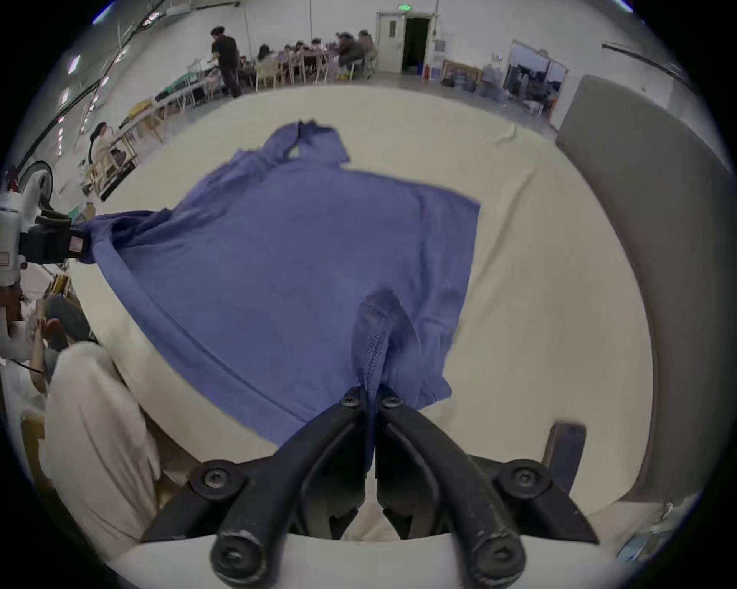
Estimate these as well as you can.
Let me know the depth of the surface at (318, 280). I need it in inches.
roughly 10.0 in
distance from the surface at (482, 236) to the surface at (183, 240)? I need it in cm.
roughly 40.8 cm
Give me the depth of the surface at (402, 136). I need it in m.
roughly 0.433 m
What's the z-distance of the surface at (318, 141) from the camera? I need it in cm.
roughly 39.3 cm
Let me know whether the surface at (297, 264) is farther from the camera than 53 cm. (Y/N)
N
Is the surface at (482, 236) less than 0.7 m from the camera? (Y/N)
Y
